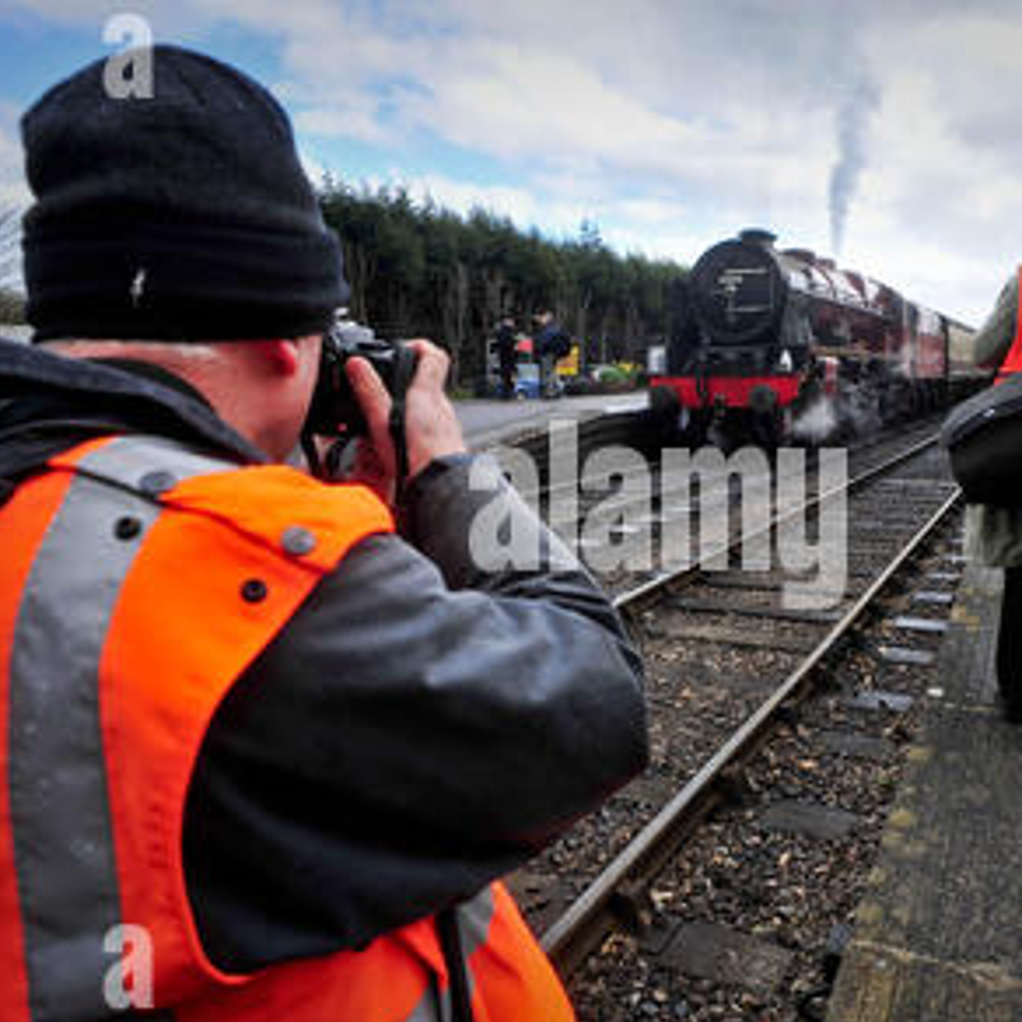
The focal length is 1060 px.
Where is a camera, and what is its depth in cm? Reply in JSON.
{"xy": [337, 379], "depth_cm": 91.8}
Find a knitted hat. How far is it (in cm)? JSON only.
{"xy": [173, 211], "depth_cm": 77.3}
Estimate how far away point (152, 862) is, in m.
0.672
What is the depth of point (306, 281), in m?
0.823
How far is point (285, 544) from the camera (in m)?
0.702
